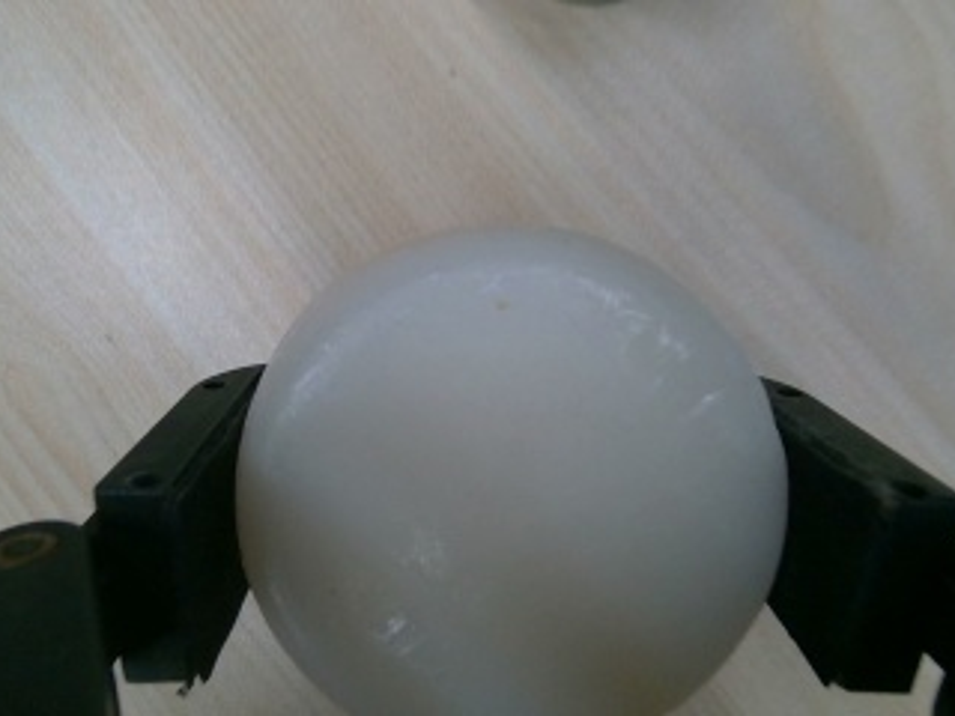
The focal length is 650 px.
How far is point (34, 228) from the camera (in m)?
0.142
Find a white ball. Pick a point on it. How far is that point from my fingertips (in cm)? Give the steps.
Where the fingertips would meet: pixel (477, 395), depth: about 11.2 cm
White ball: pixel (511, 472), depth: about 7.1 cm
Forward = object depth - fingertip depth = 7.1 - 11.2 = -4.1 cm
Right of the fingertips: about 0.1 cm
Down from the fingertips: about 0.6 cm
Straight-line distance = sqrt(forward^2 + right^2 + down^2) = sqrt((-4.1)^2 + 0.1^2 + 0.6^2) = 4.1 cm
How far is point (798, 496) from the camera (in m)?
0.078
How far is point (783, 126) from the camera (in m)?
0.131
